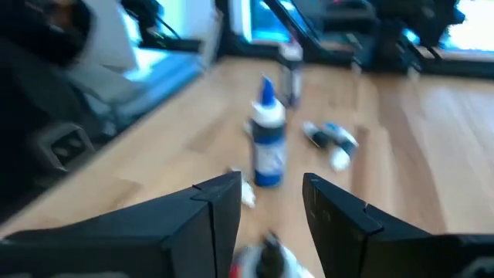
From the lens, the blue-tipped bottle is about 23.6 centimeters away.
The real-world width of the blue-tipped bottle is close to 3.0 centimeters.
